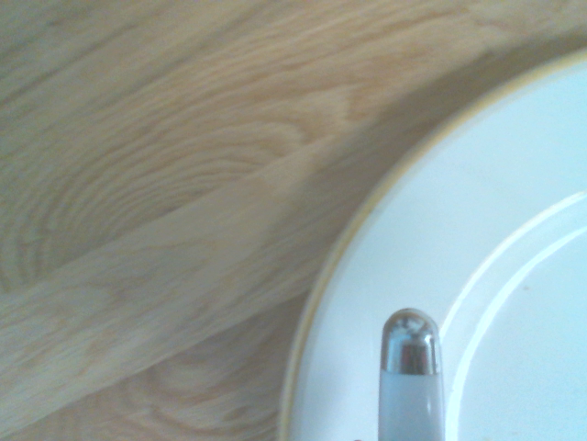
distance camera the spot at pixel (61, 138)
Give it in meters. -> Around 0.224 m.
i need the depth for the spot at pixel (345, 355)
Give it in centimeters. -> Around 18.3 cm.
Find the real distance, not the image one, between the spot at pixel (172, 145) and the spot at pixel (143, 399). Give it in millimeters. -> Straight line: 98 mm.
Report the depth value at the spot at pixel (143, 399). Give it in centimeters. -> 21.3 cm, roughly.
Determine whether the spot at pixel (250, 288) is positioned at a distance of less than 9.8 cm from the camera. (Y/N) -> N
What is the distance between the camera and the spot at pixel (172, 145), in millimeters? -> It's roughly 219 mm from the lens.
